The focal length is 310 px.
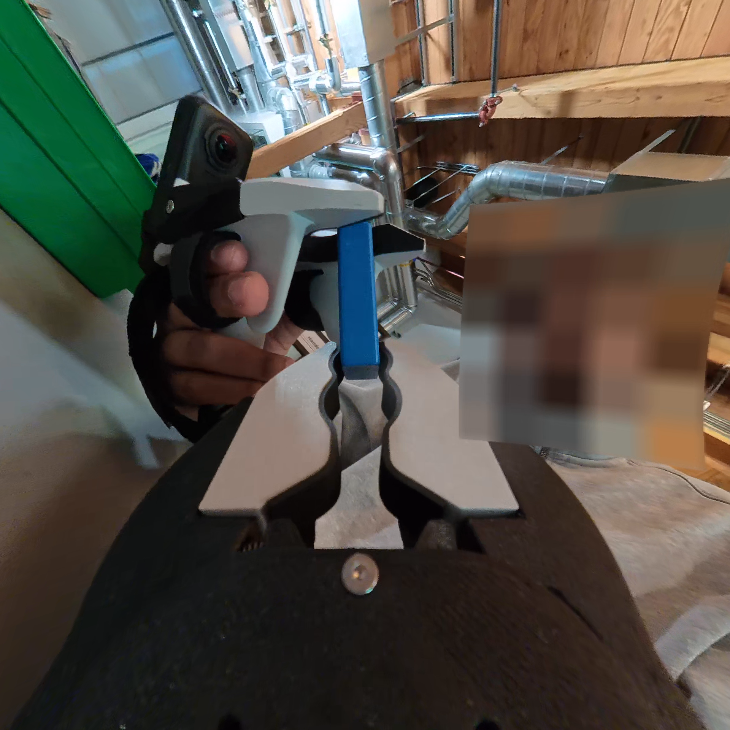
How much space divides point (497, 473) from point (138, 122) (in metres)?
7.259

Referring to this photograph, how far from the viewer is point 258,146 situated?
4.253m

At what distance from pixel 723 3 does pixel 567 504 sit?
2750mm

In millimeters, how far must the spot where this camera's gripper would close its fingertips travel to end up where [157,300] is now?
115

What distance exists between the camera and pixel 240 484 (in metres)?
0.068

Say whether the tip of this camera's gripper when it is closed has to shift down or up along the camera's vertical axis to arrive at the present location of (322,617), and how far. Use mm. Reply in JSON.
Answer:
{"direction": "down", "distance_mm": 47}

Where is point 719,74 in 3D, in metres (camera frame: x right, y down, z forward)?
(1.618, -1.325, 1.398)

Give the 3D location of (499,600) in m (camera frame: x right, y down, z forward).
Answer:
(0.021, 0.036, 0.047)

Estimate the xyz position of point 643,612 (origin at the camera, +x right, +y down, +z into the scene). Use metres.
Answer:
(0.214, 0.191, 0.236)

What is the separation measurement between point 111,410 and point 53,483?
0.255 feet

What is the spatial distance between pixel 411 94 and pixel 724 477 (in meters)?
4.035

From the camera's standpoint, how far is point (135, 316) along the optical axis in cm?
15.8

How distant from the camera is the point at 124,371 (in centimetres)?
23.1

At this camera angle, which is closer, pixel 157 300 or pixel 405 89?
pixel 157 300

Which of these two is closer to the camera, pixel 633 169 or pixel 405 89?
pixel 633 169

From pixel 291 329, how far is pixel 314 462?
0.468 feet

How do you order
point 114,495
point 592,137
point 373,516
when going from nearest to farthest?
1. point 114,495
2. point 373,516
3. point 592,137

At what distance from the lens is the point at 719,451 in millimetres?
2406

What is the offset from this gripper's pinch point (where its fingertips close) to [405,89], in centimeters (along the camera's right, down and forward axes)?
(38.4, -258.9, 274.9)

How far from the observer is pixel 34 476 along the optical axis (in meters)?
0.108

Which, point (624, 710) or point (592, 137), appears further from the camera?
point (592, 137)

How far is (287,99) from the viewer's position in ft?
11.033

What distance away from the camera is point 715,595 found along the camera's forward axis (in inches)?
9.08

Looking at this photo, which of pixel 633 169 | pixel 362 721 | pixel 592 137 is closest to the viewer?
pixel 362 721

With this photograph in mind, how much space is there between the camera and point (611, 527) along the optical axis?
0.926 ft

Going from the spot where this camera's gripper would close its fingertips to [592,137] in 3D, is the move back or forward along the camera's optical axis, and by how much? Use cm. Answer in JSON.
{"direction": "forward", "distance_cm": 198.0}

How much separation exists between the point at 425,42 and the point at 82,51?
5078 millimetres
